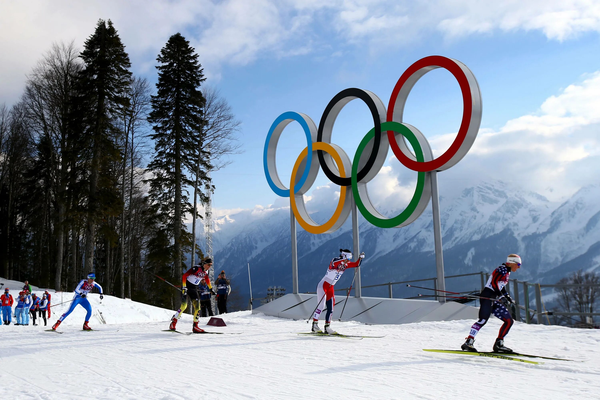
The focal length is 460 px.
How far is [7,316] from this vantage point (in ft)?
64.4

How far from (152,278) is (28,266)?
1882cm

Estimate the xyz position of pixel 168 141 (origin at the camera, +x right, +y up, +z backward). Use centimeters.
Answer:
(-818, 362, -2875)

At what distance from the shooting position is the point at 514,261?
8.29 metres

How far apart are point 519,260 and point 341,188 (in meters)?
9.75

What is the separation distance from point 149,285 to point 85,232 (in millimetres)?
19988

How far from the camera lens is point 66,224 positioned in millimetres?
24984

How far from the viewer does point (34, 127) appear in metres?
29.0

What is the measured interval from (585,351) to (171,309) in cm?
3054

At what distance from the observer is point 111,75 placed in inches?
1059

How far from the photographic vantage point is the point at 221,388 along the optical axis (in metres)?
5.52

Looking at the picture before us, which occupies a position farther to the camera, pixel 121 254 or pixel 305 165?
pixel 121 254

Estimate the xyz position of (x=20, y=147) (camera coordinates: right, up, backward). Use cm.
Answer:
(-2191, 408, -3616)

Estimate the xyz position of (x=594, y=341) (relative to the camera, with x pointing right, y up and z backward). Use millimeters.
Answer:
(6029, -2909, -9461)

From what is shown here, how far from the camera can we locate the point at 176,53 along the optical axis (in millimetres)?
29625

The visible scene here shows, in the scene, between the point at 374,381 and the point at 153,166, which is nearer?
the point at 374,381

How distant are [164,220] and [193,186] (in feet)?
9.21

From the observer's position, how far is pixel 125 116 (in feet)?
95.7

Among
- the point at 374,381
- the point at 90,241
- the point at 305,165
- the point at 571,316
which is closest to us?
the point at 374,381

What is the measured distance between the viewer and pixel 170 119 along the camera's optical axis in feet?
94.8

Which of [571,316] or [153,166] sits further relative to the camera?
[153,166]

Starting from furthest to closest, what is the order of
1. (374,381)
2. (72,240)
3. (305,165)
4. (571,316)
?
(72,240) > (305,165) > (571,316) > (374,381)

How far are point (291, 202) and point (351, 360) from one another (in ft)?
39.2
